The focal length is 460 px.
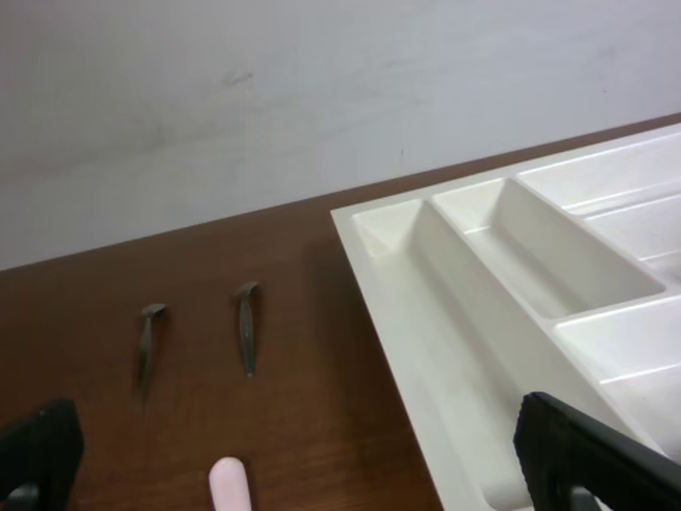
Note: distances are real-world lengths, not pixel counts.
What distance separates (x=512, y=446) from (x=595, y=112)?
0.52 metres

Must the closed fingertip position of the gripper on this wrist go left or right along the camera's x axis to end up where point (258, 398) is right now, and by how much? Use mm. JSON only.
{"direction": "left", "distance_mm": 51}

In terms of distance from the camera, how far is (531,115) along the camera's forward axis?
0.62m

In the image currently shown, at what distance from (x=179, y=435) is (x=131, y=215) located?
393mm

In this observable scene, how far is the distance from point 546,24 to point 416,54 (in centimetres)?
15.9

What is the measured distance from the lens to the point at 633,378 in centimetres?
29.8

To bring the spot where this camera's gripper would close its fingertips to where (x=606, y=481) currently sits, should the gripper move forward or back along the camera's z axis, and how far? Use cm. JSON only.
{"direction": "back", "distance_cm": 2.2}

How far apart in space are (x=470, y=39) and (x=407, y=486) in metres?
0.51

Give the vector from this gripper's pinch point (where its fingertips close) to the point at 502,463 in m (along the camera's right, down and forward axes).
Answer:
(0.099, 0.083, 0.170)

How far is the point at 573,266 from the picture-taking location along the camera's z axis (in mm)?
376

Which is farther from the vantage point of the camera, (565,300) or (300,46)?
(300,46)

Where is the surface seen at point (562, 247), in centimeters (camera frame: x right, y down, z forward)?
(17.9, -0.6, 38.8)

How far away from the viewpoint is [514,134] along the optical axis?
0.63 metres

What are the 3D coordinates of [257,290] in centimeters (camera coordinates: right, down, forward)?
(-8.4, 3.5, 45.4)

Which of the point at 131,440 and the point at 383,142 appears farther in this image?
the point at 383,142

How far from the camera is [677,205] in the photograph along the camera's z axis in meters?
0.39

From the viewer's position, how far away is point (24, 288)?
555 millimetres

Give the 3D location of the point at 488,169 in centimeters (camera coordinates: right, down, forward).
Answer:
(18.8, -11.0, 60.7)

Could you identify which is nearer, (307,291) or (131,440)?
(131,440)

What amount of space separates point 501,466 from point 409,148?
1.454 ft

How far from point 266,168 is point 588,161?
1.211 feet

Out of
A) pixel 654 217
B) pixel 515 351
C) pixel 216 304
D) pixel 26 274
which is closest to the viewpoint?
pixel 515 351

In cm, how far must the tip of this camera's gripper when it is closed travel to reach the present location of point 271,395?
24.9

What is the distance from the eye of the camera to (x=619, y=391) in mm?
292

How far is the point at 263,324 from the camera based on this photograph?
0.41 metres

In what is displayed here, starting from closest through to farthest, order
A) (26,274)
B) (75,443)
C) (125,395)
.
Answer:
(75,443) → (125,395) → (26,274)

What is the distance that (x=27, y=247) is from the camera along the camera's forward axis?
2.009 ft
